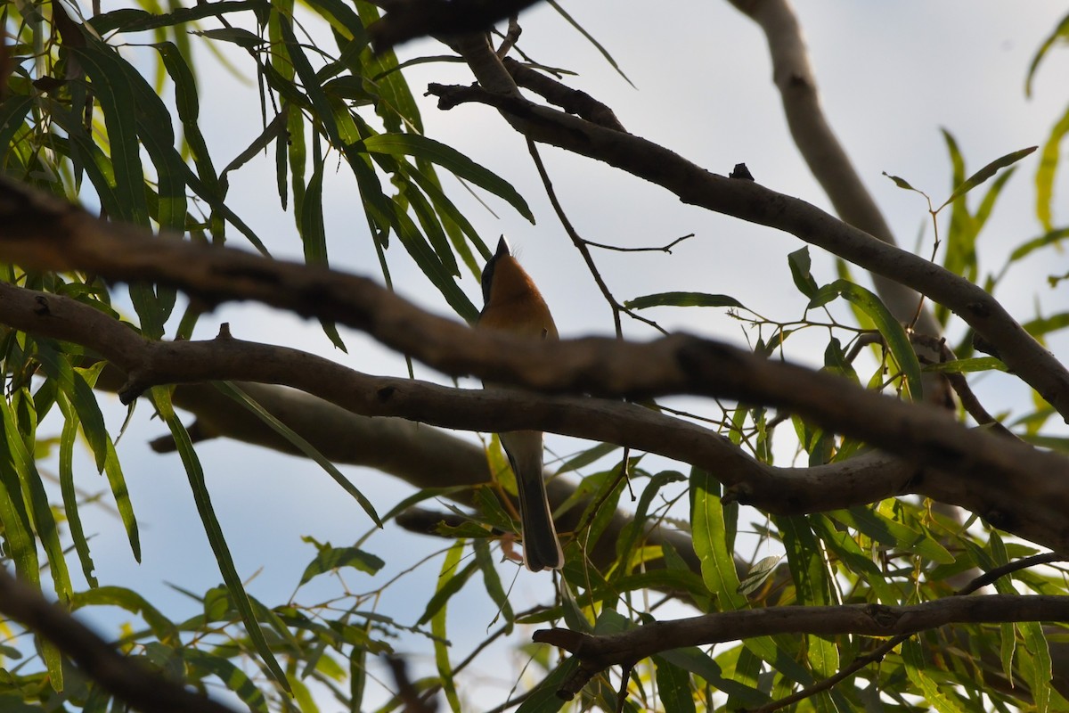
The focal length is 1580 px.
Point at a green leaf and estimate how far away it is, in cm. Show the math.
Pixel: (216, 534)
Opposite edges: (156, 386), (287, 690)
Apparent size = √((287 - 156)² + (690 - 386)²) = 331 px
True size ≈ 14.9 cm
Depth = focal length · true size / apparent size = 1580 · 14.9 / 331 = 71.1 cm
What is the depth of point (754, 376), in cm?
44.6
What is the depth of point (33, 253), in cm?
44.3
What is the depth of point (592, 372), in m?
0.444
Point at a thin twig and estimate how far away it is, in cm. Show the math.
Pixel: (640, 249)
Opposite edges: (587, 244), (693, 236)
Apparent size = √((693 - 587)² + (244 - 236)²) = 106 px
True size ≈ 5.0 cm
Depth = focal length · true size / apparent size = 1580 · 5.0 / 106 = 74.5 cm
